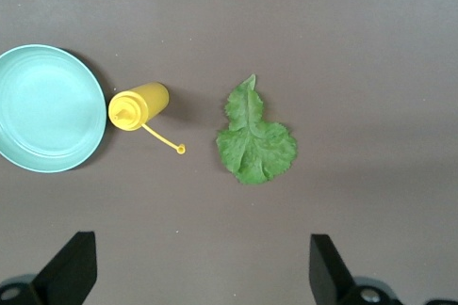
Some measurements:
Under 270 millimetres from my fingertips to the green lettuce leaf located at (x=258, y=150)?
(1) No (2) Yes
(1)
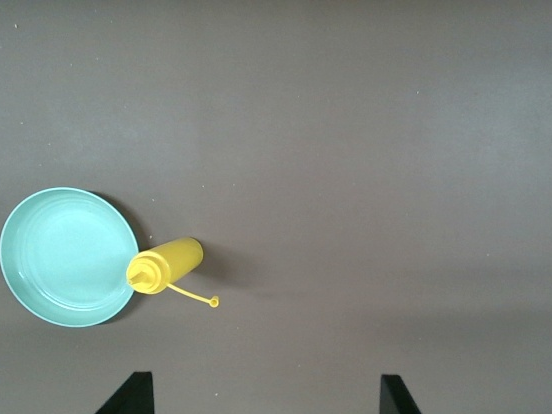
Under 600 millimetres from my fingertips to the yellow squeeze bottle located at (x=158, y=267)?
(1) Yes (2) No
(1)
